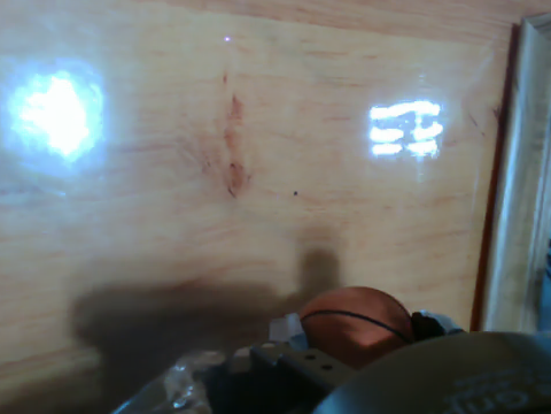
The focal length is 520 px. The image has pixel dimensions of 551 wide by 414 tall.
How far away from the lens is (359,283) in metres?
0.292

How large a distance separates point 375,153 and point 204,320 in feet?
0.428

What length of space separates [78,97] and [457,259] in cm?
22.9

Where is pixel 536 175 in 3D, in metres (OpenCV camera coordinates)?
(0.150, -0.018, 0.302)

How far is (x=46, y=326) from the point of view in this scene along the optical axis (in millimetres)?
235

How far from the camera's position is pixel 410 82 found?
0.299 m

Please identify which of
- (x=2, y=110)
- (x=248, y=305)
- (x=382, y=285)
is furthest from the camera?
(x=382, y=285)

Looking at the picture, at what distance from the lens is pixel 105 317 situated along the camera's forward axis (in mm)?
244

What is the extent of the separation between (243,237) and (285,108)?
7.1cm

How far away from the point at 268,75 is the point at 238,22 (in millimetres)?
30

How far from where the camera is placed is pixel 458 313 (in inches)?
12.43

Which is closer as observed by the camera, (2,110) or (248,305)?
(2,110)

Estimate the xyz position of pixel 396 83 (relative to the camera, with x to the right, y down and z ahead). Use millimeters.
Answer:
(68, -70, 296)

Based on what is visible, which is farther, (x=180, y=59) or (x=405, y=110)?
(x=405, y=110)

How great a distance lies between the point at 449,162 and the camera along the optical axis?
0.311m

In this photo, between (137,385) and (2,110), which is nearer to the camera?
(2,110)

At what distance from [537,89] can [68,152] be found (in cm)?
26.0

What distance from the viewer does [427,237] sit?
1.006 ft

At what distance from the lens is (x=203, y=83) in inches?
10.12

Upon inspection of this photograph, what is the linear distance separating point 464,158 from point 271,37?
0.136 m

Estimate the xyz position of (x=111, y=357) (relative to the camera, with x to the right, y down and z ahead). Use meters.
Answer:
(-0.078, 0.071, 0.246)

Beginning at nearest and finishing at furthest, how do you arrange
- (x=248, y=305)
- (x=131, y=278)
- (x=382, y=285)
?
(x=131, y=278)
(x=248, y=305)
(x=382, y=285)

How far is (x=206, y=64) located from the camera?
10.13 inches
